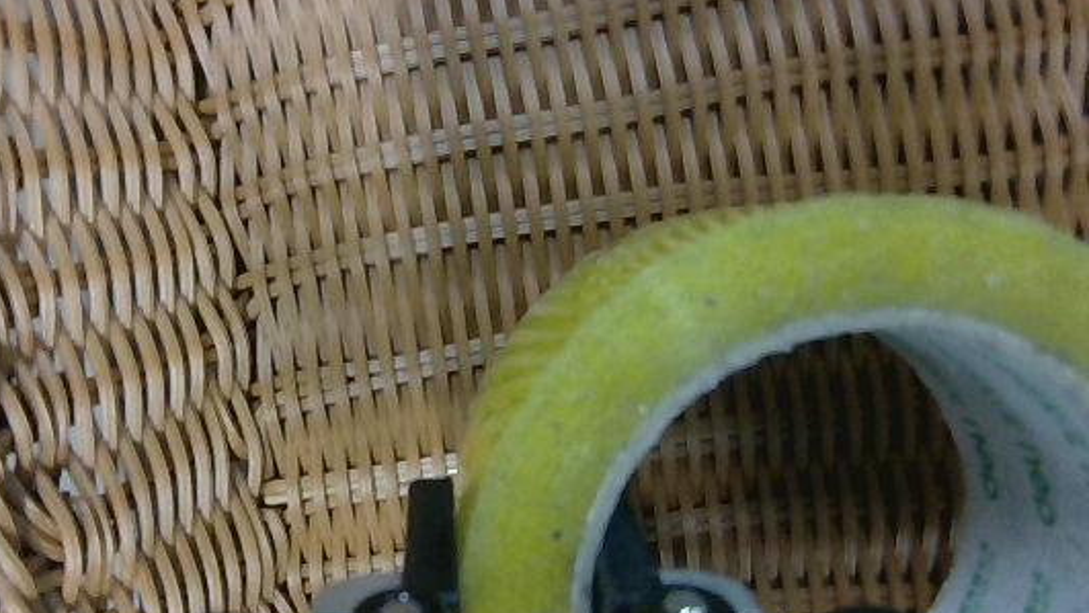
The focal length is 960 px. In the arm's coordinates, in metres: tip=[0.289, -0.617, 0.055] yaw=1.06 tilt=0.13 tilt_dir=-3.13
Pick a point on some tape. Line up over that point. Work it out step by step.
Tape: at (977, 290)
Going straight down, the gripper lands at: (518, 539)
Offset right in the picture: about 0.061 m
Offset up in the picture: about 0.042 m
Picture right, in the arm's axes = (cos(yaw), sin(yaw)) = (cos(1.06), sin(1.06)) = (0.489, 0.872)
Picture up, in the arm's axes = (-sin(yaw), cos(yaw)) = (-0.872, 0.489)
Move = offset right * picture right + offset up * picture up = 0.061 * (0.489, 0.872) + 0.042 * (-0.872, 0.489) = (-0.007, 0.074) m
Goal = tip + move = (0.289, -0.617) + (-0.007, 0.074) = (0.282, -0.543) m
Length of the move = sqrt((-0.007)^2 + 0.074^2) = 0.074 m
Lined up to begin with (within 0.02 m)? 0.074 >= 0.02, so no
